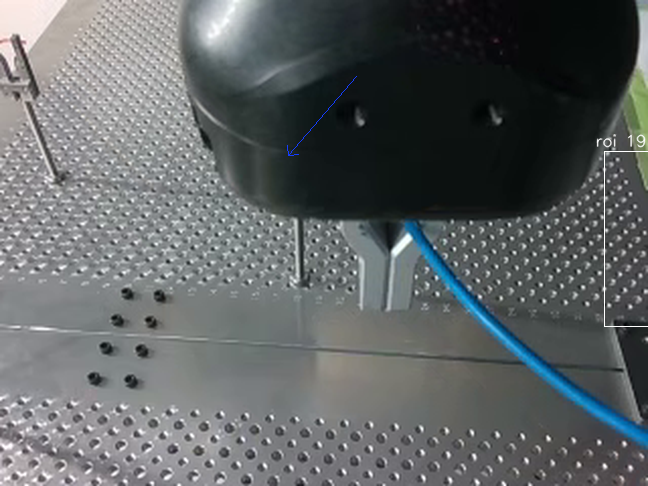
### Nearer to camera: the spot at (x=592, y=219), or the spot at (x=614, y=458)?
the spot at (x=614, y=458)

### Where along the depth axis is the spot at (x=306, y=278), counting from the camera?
59.4 cm

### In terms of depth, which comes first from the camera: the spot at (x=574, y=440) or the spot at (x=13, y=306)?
the spot at (x=574, y=440)

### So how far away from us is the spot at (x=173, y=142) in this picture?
73.5 cm

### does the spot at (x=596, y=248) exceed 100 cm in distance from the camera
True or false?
false

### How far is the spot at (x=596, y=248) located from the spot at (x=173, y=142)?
48.5 cm

